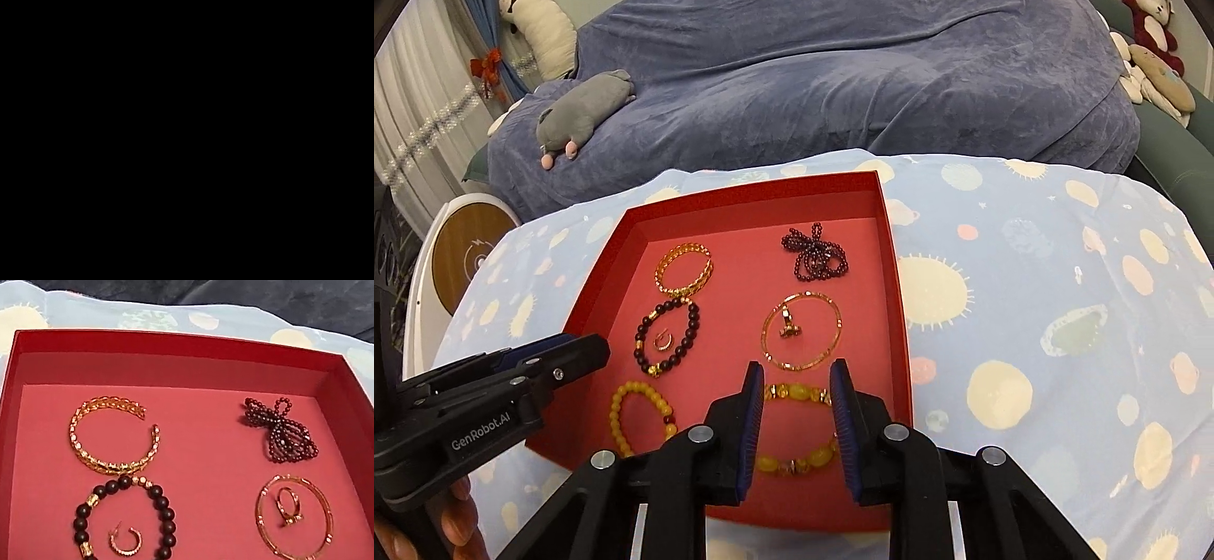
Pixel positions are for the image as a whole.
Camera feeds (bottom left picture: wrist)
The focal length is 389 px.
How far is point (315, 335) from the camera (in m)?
0.368
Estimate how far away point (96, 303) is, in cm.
33.1
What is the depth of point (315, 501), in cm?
25.0
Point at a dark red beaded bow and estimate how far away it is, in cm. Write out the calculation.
Location: (281, 429)
Opposite edges: (258, 400), (298, 462)
Apparent size = √((298 − 258)² + (462 − 400)²) = 74 px
Physical size ≈ 5.2 cm
Distance = focal length × physical size / apparent size = 389 × 5.2 / 74 = 27.3 cm
